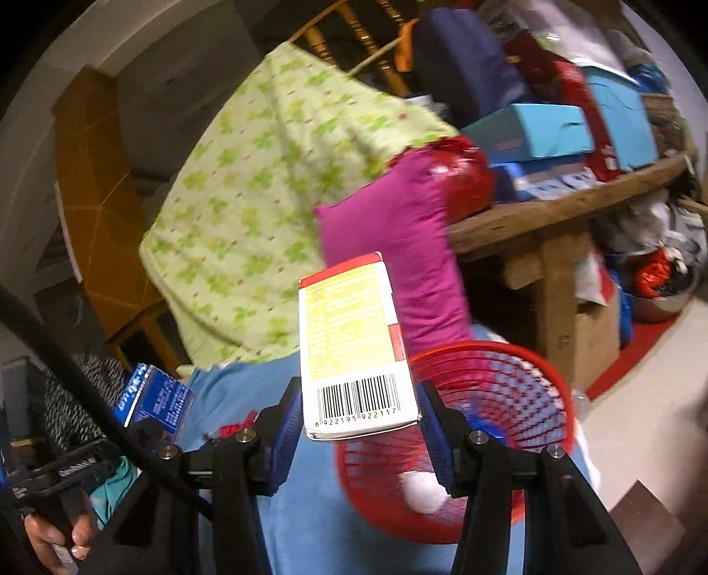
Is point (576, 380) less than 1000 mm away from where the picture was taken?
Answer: yes
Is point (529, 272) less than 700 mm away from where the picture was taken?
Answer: yes
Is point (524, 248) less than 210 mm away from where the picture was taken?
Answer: no
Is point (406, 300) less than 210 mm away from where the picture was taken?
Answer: no
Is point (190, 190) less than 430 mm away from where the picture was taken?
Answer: no
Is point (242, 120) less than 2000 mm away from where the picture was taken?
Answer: yes
